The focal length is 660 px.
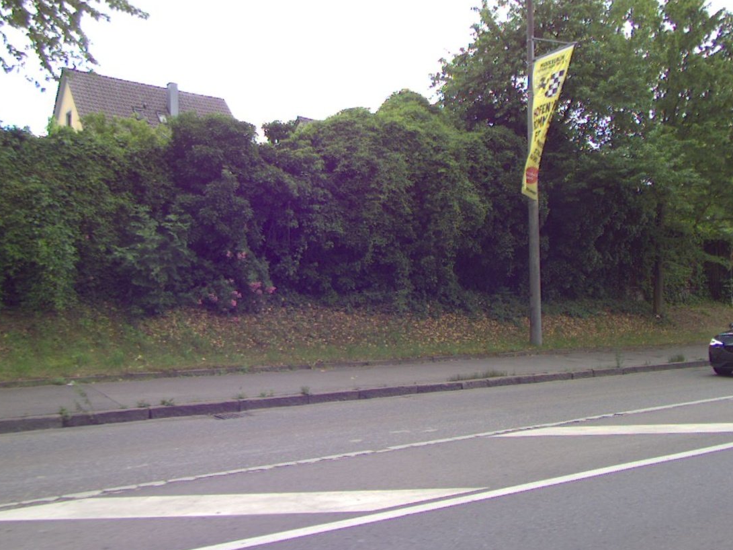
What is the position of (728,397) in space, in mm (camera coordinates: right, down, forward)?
(5243, 1722, 10413)

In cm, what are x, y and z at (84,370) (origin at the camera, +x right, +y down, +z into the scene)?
(-467, 152, 1050)

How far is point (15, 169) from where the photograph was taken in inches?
471

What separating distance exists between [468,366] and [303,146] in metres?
6.04

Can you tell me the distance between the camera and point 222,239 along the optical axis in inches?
565

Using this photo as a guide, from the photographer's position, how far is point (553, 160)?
808 inches

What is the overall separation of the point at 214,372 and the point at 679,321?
1993 cm

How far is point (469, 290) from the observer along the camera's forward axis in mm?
19362

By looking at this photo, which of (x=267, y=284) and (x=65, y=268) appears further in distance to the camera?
(x=267, y=284)

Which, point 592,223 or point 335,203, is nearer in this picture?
point 335,203

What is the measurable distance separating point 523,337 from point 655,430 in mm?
10373

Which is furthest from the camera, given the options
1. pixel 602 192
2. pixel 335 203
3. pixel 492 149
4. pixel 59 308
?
pixel 602 192

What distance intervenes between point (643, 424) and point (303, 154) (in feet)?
31.3

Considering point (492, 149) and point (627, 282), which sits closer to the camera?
point (492, 149)

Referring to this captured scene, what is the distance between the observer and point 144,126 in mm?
13949

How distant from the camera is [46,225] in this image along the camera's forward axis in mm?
11622

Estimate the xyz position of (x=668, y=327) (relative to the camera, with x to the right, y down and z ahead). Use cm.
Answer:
(997, 170, 2356)

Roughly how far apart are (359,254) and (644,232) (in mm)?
16084

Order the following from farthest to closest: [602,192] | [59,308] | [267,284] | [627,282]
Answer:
[627,282] → [602,192] → [267,284] → [59,308]

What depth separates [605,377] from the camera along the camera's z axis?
13642 millimetres

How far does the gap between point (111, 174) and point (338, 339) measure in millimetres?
6052

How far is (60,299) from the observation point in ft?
40.7

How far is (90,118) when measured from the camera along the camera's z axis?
13.7 m
